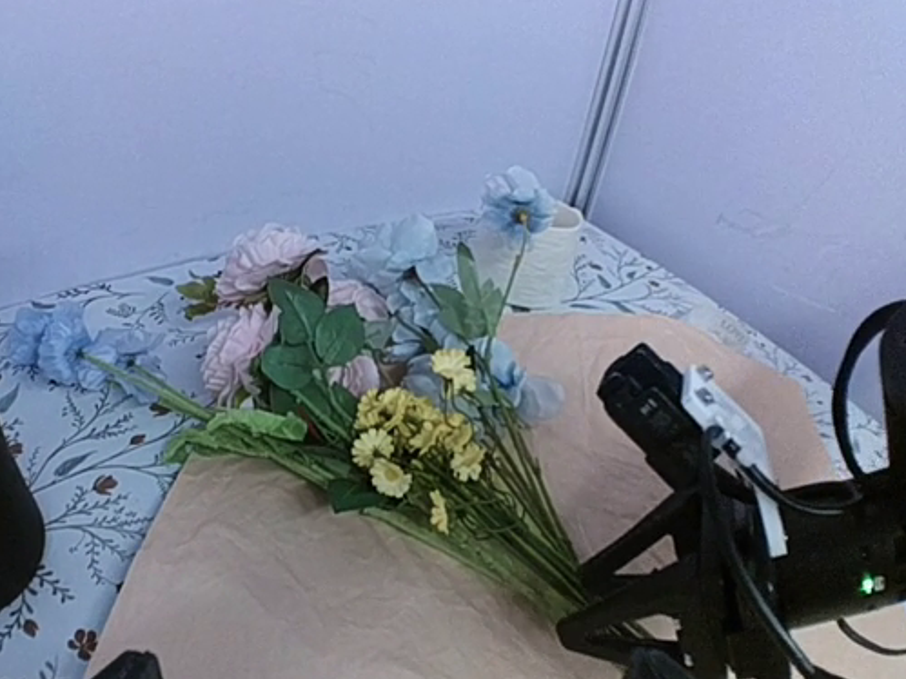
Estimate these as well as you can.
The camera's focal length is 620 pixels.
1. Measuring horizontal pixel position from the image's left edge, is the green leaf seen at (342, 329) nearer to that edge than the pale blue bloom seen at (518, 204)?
Yes.
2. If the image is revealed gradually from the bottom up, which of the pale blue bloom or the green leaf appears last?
The pale blue bloom.
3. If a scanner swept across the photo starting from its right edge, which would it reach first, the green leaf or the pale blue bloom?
The pale blue bloom.
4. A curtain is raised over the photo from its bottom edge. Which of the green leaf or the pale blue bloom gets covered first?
The green leaf.
